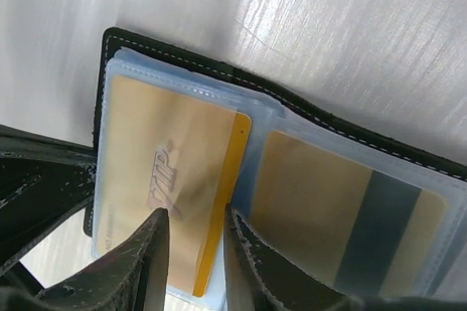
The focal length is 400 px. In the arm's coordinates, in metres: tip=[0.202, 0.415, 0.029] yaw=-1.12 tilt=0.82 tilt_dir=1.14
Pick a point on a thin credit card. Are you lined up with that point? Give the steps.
Thin credit card: at (173, 146)
Going straight down, the gripper lands at: (199, 214)
Offset right in the image: about -0.010 m
Offset up in the image: about 0.026 m
Image right, in the arm's axes = (cos(yaw), sin(yaw)) = (cos(-1.12), sin(-1.12)) = (0.436, -0.900)
Image up, in the arm's axes = (-sin(yaw), cos(yaw)) = (0.900, 0.436)
Move = offset right * image right + offset up * image up = -0.010 * (0.436, -0.900) + 0.026 * (0.900, 0.436) = (0.019, 0.020) m
New position = tip + move = (0.202, 0.415) + (0.019, 0.020) = (0.221, 0.435) m
Length of the move = sqrt(0.019^2 + 0.020^2) = 0.028 m
Lined up (within 0.02 m)? 0.028 >= 0.02, so no
